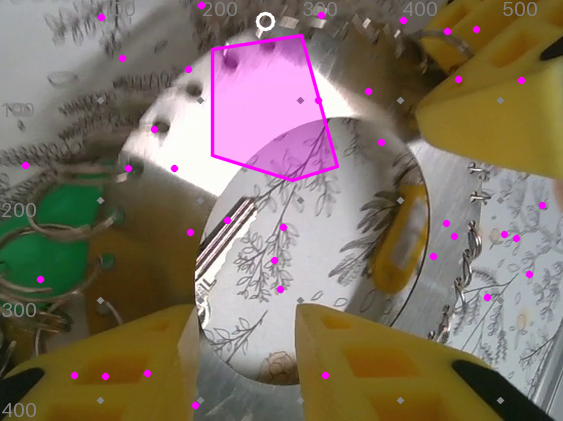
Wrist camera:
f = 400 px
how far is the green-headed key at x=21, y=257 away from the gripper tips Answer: Roughly 5.7 cm
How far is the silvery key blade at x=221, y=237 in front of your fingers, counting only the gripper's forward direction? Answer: Roughly 3.5 cm
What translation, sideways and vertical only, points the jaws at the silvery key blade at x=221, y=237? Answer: 0.8 cm left, 0.0 cm up
